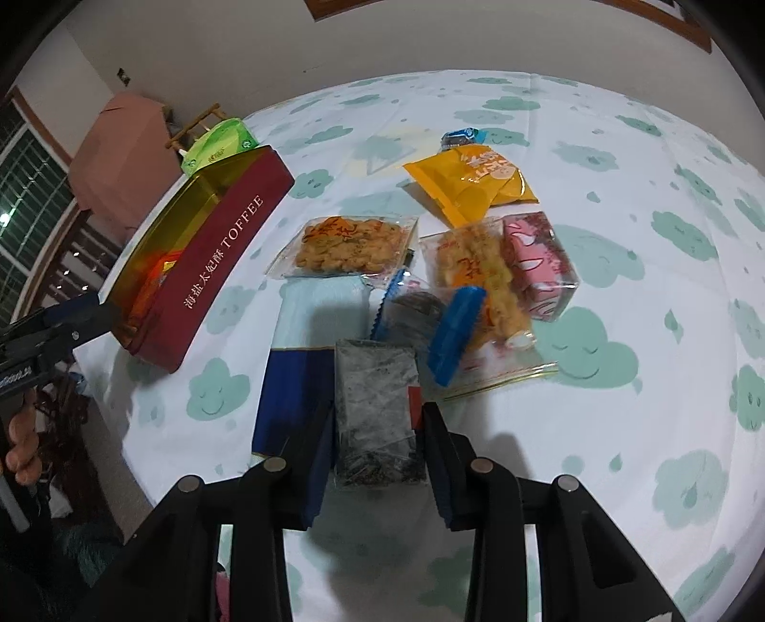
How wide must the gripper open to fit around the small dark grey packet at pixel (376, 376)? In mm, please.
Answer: Close to 25 millimetres.
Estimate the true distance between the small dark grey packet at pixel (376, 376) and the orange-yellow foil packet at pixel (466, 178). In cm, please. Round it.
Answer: Looks like 14 centimetres.
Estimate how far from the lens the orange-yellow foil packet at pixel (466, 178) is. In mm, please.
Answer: I'd say 164 millimetres.
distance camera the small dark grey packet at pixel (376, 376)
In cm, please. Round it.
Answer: Depth: 11 centimetres.
